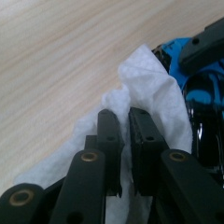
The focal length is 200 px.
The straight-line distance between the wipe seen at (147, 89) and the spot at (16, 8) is 10.8 cm.
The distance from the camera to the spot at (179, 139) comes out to 8.8 cm.
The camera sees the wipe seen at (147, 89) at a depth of 9.5 cm.
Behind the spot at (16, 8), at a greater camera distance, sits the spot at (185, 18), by 2.6 cm.
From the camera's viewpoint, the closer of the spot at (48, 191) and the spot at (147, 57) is the spot at (48, 191).
